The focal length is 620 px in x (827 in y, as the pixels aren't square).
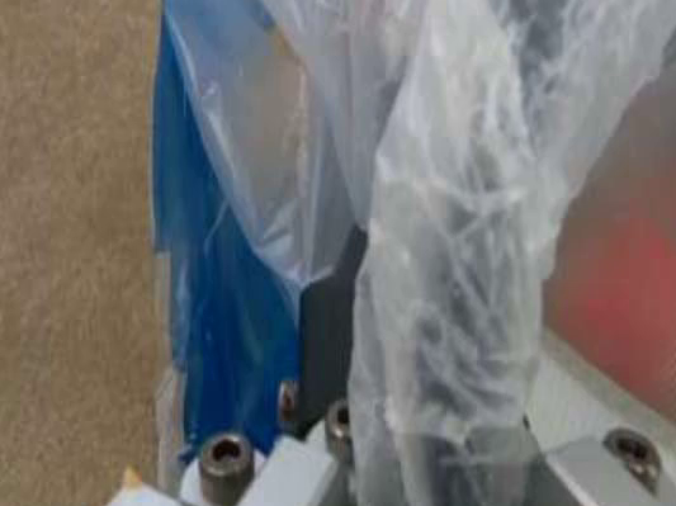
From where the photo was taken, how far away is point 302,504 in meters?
0.084

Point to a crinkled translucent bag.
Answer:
[477,131]

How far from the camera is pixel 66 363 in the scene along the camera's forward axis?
0.385 metres

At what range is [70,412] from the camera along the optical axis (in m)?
0.379

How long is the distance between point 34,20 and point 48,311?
165mm

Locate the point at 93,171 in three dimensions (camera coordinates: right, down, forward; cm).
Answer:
(-16.9, -4.2, 42.3)

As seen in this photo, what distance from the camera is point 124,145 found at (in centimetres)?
43.6

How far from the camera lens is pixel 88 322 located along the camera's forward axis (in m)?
0.395

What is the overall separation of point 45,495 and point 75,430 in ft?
0.107

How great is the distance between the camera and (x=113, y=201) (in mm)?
422

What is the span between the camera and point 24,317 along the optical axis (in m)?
0.385

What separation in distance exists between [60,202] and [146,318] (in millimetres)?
84

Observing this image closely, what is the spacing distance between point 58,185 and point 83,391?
108mm

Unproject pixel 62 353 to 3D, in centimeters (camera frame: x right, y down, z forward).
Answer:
(-17.5, 4.8, 38.6)

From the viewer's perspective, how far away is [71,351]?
388 millimetres
